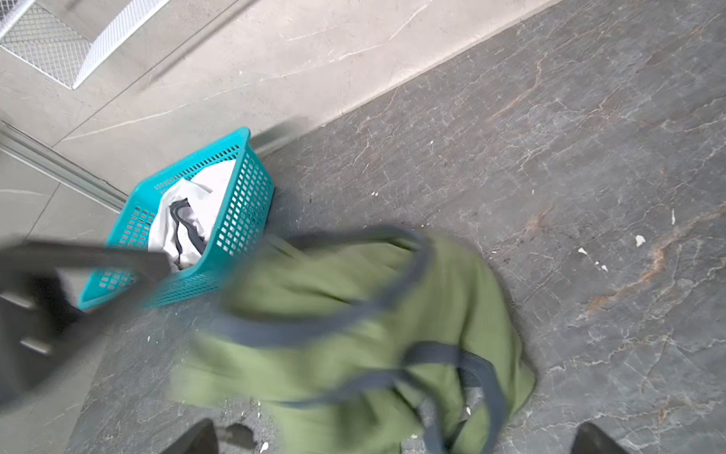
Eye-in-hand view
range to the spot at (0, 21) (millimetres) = 523
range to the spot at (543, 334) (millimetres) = 310
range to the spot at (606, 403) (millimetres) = 261
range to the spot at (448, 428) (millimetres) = 310
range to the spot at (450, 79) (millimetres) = 555
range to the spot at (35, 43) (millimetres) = 553
